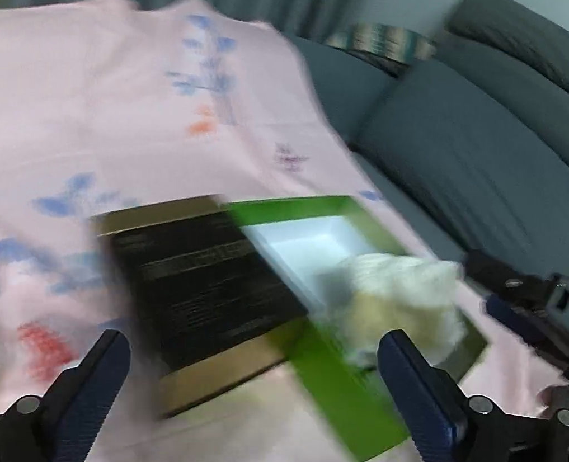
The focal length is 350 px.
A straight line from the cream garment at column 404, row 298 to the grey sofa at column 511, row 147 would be 25 in long.
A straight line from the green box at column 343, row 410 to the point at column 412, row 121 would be 29 in long.
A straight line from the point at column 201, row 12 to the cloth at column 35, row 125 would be 15 in long.
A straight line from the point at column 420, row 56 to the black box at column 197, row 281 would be 41 in long.
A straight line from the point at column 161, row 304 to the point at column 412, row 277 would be 9 in long.
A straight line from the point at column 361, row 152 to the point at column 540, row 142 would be 19 in long.
